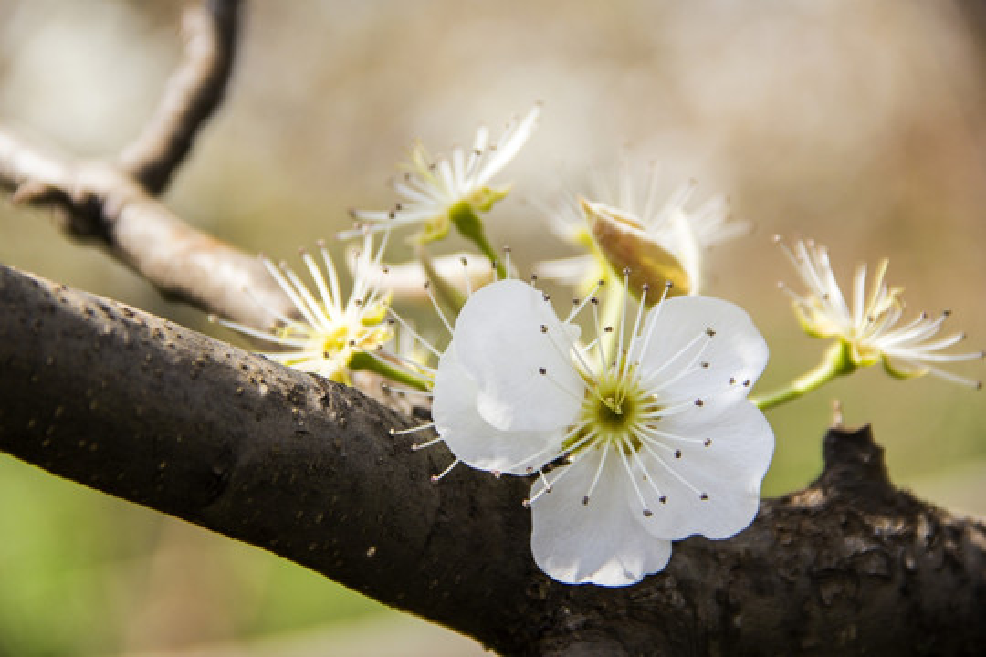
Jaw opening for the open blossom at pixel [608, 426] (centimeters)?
3.2
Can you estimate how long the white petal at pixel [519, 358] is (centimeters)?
1.5
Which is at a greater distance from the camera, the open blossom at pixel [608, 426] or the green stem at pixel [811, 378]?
green stem
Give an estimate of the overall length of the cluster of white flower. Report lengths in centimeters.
6.8
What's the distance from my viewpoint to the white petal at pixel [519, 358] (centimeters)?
14.2
